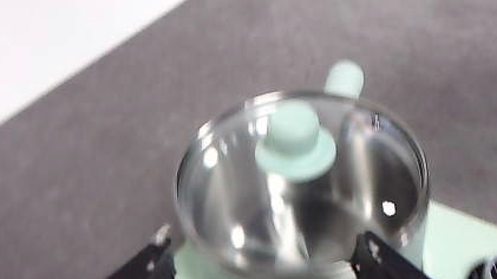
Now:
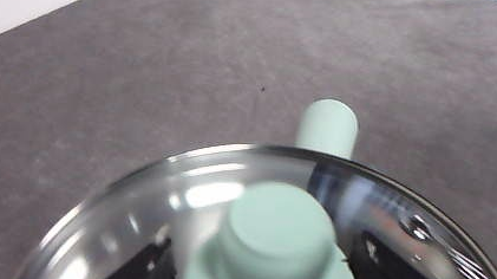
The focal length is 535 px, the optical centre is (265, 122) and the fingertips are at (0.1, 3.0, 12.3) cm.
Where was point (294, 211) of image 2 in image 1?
[300, 112]
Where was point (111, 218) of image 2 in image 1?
[223, 133]
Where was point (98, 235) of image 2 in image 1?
[219, 140]
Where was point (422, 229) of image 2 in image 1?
[377, 126]
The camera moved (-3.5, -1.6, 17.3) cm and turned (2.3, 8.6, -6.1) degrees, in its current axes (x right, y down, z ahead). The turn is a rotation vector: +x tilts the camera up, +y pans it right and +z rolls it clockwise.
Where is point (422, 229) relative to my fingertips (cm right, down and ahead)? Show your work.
Same point in image 1: (377, 126)
Lens distortion: small
With the camera's turn undone = (377, 126) rotated by (-2.3, -8.6, 6.1) degrees = (293, 155)
Parallax in x = 293 - 422 = -129 px
Pixels from centre = 293 - 265 = 28 px
Depth = (focal length * move right - pixels from centre * move ahead) / parallax = (535 * (-3.5) - 28 * 17.3) / (-129) = (-1872.5 - 484.4) / (-129) = -2356.9 / (-129) = 18.3 cm
Right of the camera = (x - centre x) * depth / focal length = (422 - 265) * 18.3 / 535 = 5.4 cm
Down from the camera = (y - centre y) * depth / focal length = (229 - 122) * 18.3 / 535 = 3.7 cm
From the fingertips = (right, down, depth) - fingertips = (5.4, 3.7, 18.3) - (0.1, 3.0, 12.3) = (5.3, 0.7, 6.0) cm
Between the fingers? no
